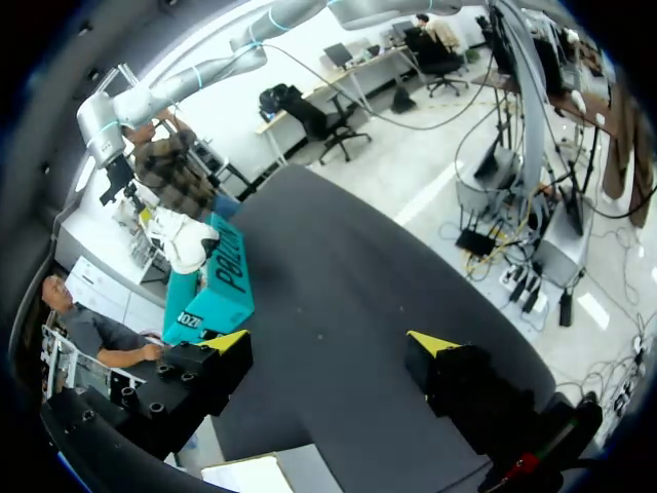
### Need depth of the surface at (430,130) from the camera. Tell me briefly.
About 70.7 in from the camera.

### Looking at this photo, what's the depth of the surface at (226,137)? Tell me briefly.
Somewhere near 98.7 in.

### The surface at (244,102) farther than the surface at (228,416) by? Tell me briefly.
Roughly 76.7 in.

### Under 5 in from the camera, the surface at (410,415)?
No.

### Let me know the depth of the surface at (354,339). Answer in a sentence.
The depth is 14.4 in.

